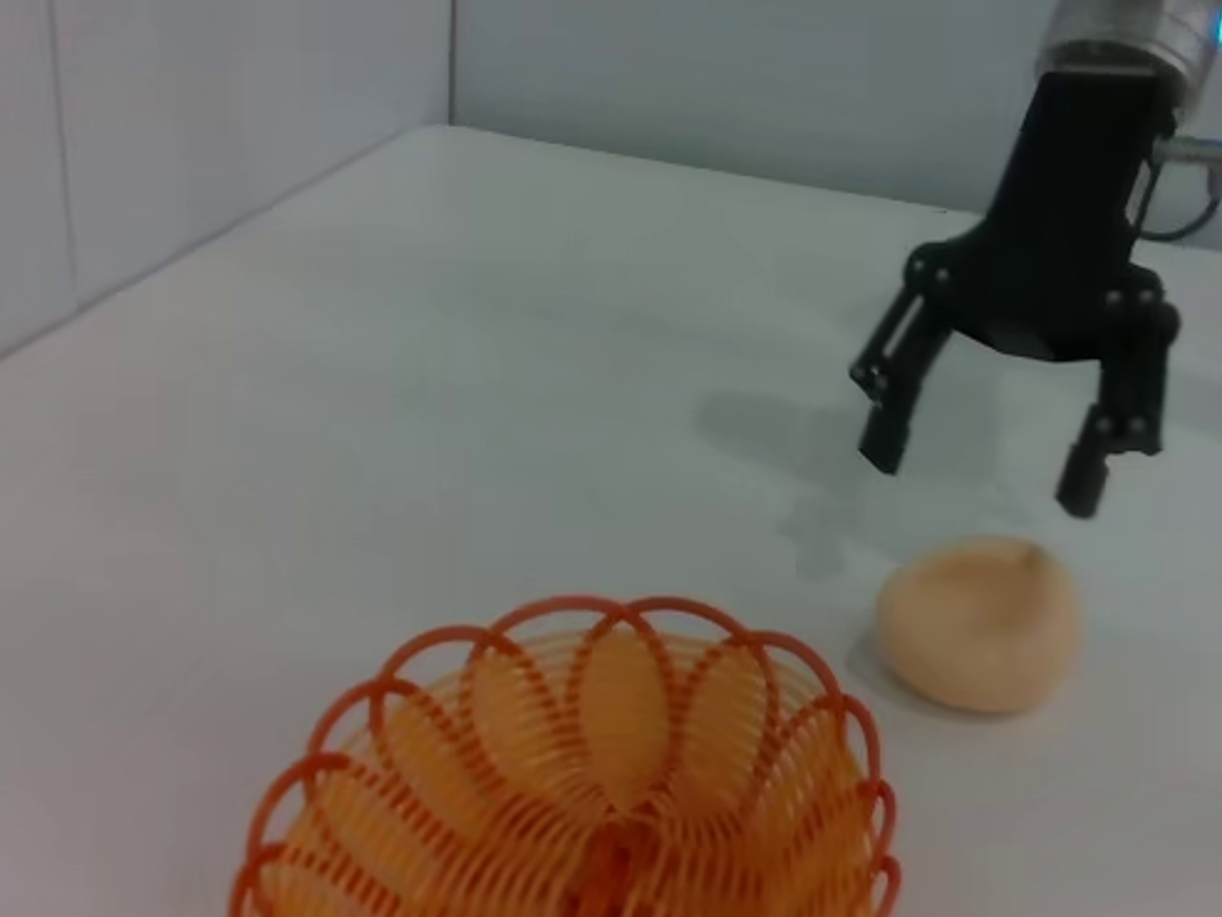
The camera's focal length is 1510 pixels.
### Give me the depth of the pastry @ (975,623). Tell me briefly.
45.5 cm.

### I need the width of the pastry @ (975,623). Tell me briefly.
The pastry @ (975,623): about 6.3 cm.

